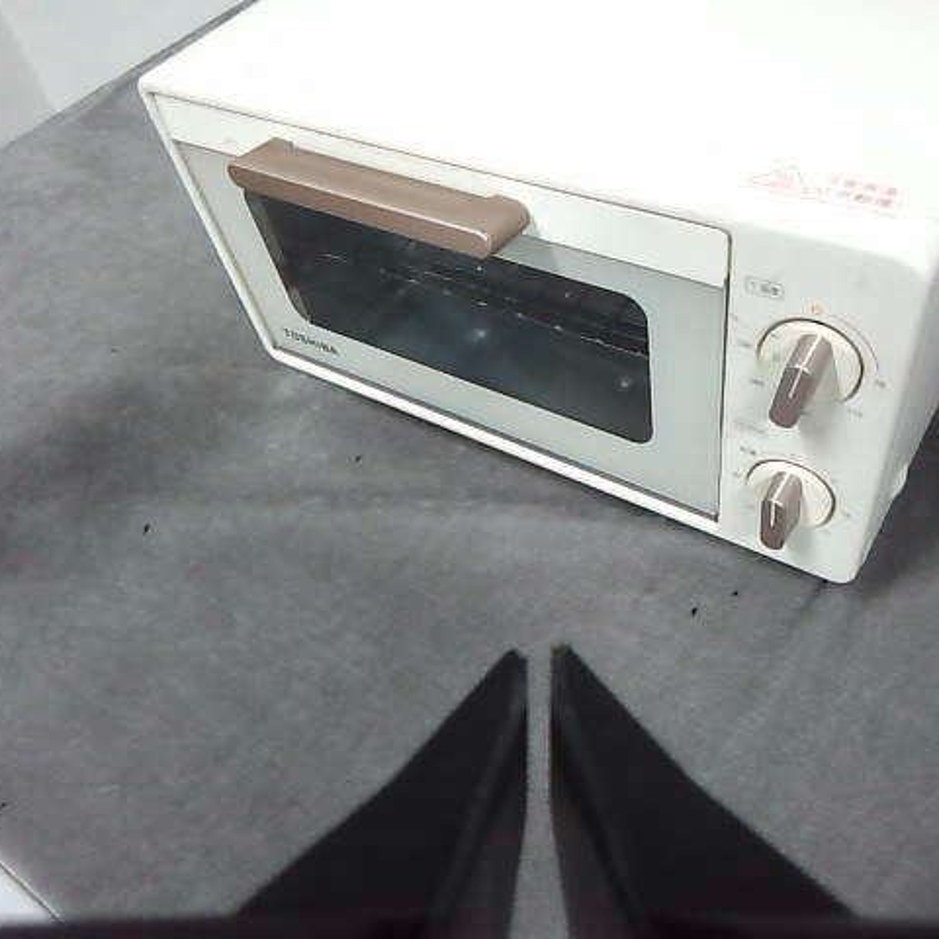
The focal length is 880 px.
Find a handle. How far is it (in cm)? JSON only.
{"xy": [443, 216], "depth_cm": 34.1}
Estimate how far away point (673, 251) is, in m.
0.310
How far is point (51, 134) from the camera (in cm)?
82.7
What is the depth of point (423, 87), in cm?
37.2
